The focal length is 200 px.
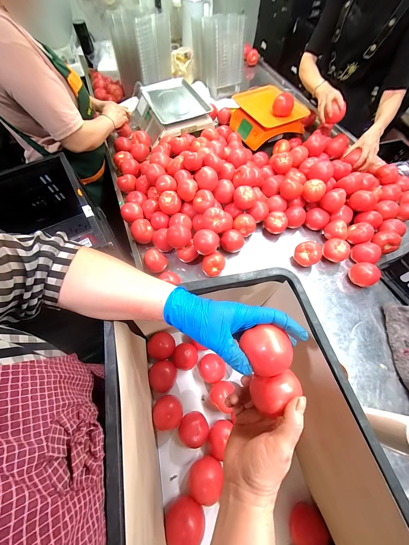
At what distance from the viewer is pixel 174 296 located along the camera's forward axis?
26.7cm

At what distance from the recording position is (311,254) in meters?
0.608

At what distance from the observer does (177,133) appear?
86.4cm

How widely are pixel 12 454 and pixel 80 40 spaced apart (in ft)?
5.799

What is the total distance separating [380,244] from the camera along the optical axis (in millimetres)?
640

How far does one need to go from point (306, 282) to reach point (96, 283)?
597 mm

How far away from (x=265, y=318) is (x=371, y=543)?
43.2 cm

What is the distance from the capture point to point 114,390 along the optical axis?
0.860 ft

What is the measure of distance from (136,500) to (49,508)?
158 mm

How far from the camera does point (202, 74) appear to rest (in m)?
1.088

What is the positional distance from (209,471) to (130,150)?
1.058 meters

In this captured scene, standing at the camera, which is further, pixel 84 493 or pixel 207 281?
pixel 207 281

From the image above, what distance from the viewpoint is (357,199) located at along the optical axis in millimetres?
656

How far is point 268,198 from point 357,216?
0.303 metres

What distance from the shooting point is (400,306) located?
1.776 ft

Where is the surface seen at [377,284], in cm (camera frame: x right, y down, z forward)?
(54.4, 3.9, 62.5)

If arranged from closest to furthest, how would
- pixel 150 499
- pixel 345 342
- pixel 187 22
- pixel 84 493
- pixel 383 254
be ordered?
pixel 84 493, pixel 150 499, pixel 345 342, pixel 383 254, pixel 187 22

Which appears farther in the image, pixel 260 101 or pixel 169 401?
pixel 260 101

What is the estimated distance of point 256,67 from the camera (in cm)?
119.1

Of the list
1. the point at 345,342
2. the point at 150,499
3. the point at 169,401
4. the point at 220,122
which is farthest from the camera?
the point at 220,122

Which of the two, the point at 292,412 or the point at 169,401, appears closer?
the point at 292,412

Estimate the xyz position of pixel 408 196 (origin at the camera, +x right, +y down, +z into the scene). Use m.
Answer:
(0.737, -0.274, 0.721)

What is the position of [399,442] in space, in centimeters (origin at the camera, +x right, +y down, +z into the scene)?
(32.9, 28.7, 33.6)
